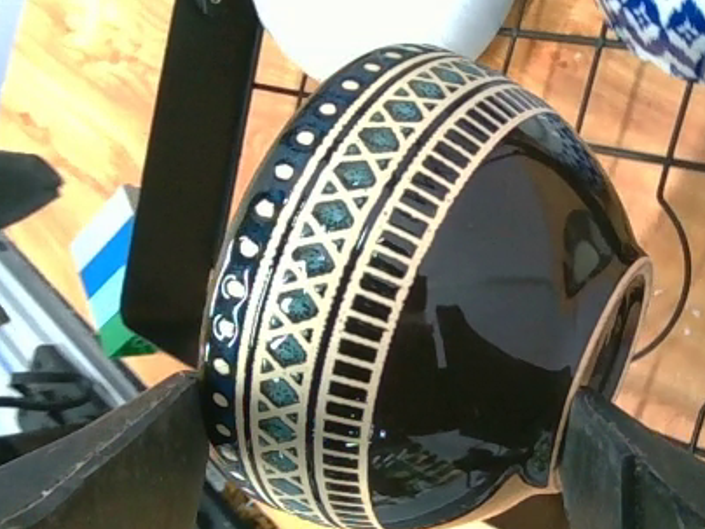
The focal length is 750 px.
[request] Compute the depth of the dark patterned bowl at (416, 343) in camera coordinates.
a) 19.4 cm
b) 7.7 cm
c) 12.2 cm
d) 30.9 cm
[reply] c
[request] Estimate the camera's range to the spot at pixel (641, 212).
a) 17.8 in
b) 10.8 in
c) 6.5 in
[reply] b
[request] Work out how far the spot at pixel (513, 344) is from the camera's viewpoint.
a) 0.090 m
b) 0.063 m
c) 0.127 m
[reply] c
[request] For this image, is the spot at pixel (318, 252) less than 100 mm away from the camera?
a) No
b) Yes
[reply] a
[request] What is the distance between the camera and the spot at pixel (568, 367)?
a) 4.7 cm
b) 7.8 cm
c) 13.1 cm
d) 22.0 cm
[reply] c
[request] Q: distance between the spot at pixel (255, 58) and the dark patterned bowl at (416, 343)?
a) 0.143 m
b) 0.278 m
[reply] b
